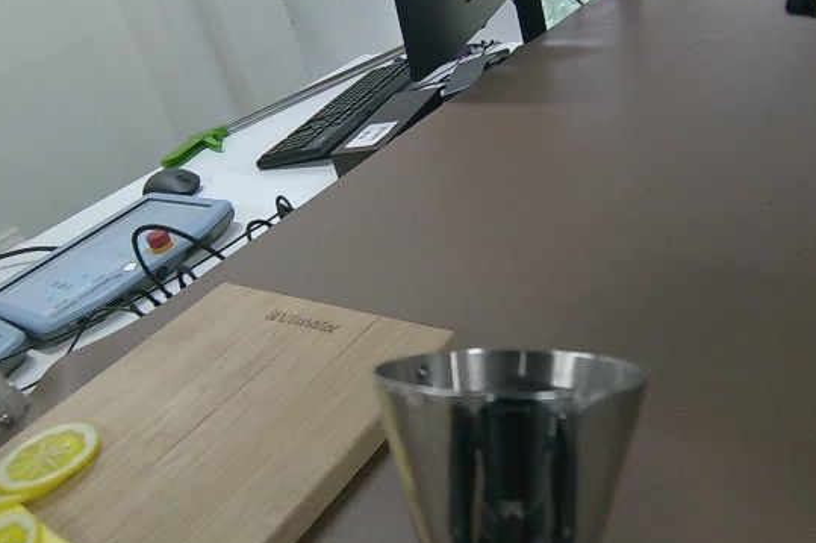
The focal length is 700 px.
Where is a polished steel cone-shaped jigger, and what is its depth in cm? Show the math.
Location: (507, 440)
Endpoints: (401, 480), (615, 480)
Size in pixels = 615 - 401 = 214 px
Real size: about 3.6 cm
Distance from the camera = focal length * real size / size in pixels = 700 * 3.6 / 214 = 11.8 cm
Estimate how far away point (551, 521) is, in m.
0.111
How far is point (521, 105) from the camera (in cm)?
83.5
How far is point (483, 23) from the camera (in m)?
1.116
